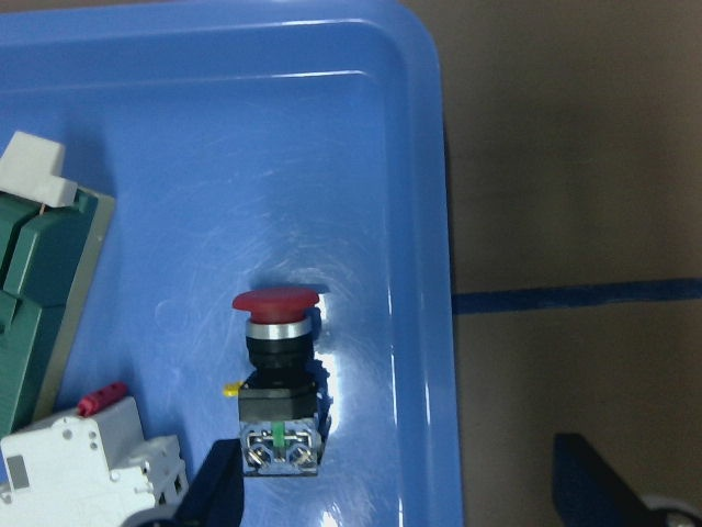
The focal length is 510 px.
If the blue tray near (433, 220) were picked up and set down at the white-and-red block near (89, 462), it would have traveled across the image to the left.
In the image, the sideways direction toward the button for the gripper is left.
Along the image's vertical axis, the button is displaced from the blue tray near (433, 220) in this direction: down.
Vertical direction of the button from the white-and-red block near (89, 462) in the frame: up
